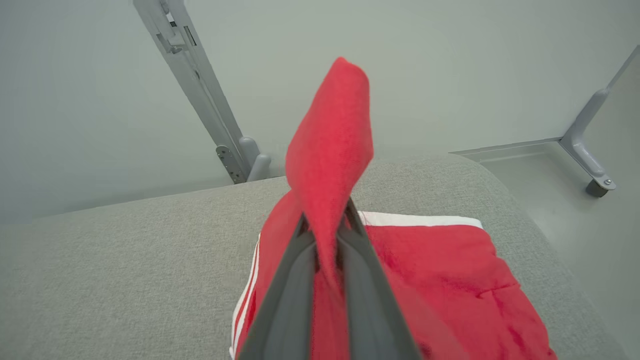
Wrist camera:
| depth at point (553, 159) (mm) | 735 |
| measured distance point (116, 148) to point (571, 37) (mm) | 1127 |
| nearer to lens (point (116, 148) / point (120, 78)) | point (120, 78) |
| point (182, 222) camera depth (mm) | 335 |
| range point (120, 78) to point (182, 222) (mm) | 377 |
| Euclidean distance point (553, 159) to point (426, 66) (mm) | 543 |
